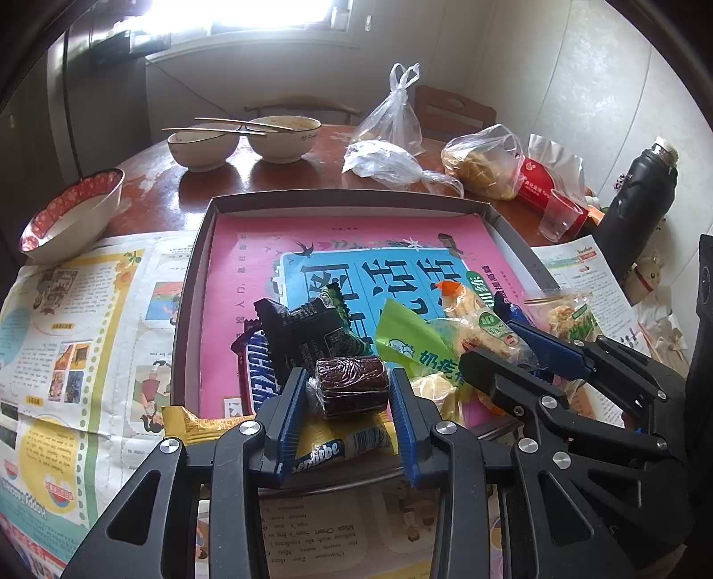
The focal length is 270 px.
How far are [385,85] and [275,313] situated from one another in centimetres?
128.8

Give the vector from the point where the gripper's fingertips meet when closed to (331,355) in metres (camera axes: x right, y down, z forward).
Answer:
(-0.010, -0.010, 0.005)

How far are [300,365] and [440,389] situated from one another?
0.230 feet

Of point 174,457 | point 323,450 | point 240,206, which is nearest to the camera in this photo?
point 174,457

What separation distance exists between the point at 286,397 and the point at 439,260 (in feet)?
0.638

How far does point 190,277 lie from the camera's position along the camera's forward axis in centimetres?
15.4

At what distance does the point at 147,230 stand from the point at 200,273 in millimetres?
142

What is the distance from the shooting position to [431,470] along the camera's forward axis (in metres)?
0.064

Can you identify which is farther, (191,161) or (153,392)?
(191,161)

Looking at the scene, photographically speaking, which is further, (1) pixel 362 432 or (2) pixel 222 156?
(2) pixel 222 156

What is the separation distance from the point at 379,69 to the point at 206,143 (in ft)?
3.474

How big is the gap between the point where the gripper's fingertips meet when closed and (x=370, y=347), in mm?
46

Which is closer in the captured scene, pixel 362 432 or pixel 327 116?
pixel 362 432

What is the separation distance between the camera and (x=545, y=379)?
12.7 centimetres

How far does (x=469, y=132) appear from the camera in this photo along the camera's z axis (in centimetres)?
97.0

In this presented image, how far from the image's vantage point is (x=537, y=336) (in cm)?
12.6

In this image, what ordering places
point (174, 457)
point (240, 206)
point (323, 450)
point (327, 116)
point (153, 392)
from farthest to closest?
point (327, 116) > point (240, 206) > point (153, 392) > point (323, 450) > point (174, 457)

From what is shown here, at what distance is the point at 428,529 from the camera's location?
0.113 metres

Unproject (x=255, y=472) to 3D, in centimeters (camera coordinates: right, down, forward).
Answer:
(-2.7, 4.7, 6.4)

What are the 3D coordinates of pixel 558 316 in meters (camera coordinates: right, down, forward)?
(0.136, 0.007, 0.143)

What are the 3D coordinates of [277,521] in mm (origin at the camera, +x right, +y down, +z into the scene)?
(-38, 113, 107)

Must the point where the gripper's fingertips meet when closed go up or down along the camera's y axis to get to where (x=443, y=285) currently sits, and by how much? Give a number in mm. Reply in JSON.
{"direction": "up", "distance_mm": 48}

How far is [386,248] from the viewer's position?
0.782 ft

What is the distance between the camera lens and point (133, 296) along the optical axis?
0.575 ft

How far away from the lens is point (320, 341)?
13.2 centimetres

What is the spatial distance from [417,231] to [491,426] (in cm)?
19.7

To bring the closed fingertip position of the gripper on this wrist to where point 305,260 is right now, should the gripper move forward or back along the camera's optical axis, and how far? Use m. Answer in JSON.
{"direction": "forward", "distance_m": 0.084}
